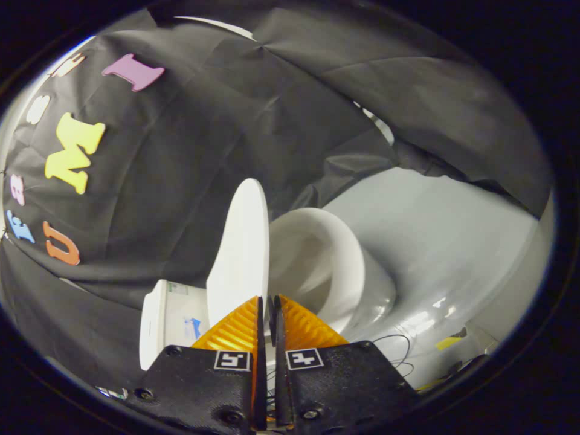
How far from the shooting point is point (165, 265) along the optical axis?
101.7 centimetres

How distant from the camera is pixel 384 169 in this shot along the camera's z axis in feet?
2.647

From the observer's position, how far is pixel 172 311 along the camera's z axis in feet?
1.385

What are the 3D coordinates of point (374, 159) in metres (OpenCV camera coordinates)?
(0.398, -0.308, 0.807)

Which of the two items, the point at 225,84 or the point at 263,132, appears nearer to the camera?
the point at 225,84

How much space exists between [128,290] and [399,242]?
1.676m

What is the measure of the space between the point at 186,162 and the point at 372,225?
85.2 centimetres

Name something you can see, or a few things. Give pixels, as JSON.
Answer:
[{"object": "raised lid", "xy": [242, 254]}, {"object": "small yellow strip", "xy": [447, 342]}, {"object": "white toilet", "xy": [322, 260]}]

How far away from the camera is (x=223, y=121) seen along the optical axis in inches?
28.25

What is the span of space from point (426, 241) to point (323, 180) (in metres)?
0.639

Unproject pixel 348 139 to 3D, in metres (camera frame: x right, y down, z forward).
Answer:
(0.286, -0.419, 0.819)

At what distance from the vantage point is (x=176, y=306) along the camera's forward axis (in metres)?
0.453

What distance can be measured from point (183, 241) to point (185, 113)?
78.7cm

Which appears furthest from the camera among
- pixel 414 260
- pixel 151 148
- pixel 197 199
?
pixel 197 199

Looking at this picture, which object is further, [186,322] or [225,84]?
[225,84]

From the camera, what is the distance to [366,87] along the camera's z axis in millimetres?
414

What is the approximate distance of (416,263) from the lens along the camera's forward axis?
50.8cm

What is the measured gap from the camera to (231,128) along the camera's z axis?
75.5cm
